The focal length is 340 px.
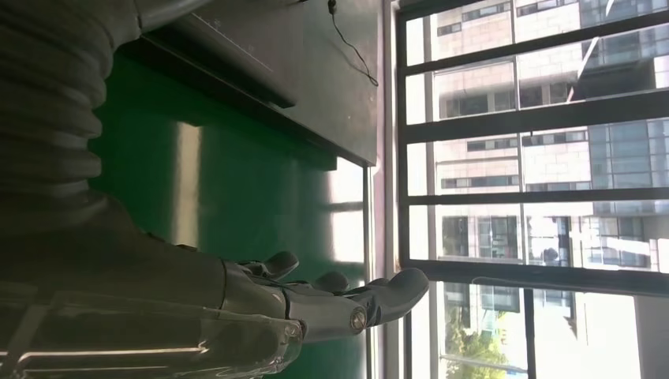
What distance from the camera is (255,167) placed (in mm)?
487

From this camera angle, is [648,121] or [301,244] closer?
[301,244]

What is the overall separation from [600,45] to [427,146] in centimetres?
145.3

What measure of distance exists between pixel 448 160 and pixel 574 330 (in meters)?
1.55

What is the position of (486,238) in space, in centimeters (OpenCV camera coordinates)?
(122.8, 35.6, 271.9)

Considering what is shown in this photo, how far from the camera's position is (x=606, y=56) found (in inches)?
98.59

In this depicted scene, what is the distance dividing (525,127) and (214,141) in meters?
2.87

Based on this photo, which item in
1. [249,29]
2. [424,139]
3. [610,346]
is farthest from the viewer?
[424,139]

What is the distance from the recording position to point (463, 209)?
2.85 m

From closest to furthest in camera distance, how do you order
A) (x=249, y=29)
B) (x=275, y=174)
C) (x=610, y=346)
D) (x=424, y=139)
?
(x=249, y=29)
(x=275, y=174)
(x=610, y=346)
(x=424, y=139)

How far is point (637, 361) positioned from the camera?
2.16 m

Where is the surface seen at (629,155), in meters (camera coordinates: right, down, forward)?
(2.063, -0.263, 2.339)

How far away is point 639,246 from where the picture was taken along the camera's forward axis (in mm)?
2214

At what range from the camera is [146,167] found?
13.55 inches

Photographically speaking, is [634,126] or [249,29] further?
[634,126]

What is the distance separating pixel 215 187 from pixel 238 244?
0.09 metres

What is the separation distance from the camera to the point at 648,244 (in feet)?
7.20

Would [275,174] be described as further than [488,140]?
No

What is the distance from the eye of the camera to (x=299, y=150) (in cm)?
58.1

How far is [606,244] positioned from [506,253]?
2.072ft

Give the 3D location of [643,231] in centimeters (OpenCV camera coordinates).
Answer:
(205.0, 25.1, 222.4)

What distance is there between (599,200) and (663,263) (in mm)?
508

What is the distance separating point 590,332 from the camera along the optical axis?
230.9cm
